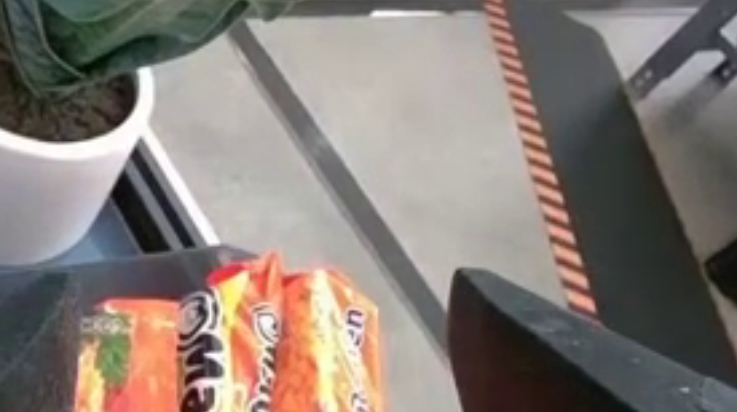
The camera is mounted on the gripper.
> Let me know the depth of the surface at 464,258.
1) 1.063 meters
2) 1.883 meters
2
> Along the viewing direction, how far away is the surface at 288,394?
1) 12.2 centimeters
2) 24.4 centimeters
2
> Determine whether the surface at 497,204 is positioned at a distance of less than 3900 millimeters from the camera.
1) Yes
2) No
1
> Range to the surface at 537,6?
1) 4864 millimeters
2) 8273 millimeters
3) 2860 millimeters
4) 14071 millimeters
3
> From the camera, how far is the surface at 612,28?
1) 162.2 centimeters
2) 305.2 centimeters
2
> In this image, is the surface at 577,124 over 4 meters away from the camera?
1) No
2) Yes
1
